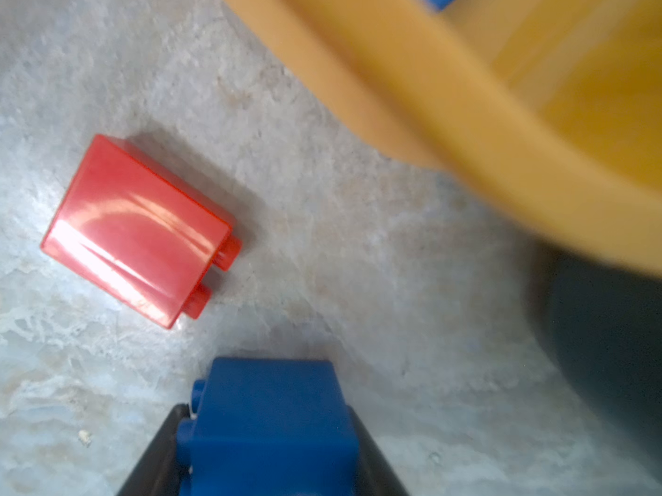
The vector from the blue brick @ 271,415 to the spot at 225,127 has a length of 7 centimeters.
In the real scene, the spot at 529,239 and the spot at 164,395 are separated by 12 centimeters, point to point.
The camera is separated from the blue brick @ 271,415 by 8 centimeters.
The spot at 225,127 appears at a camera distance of 8 centimeters.
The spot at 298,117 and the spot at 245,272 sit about 4 centimeters from each other.
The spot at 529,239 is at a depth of 11 centimeters.
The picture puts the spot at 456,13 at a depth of 9 centimeters.
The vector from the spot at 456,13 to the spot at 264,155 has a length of 6 centimeters.
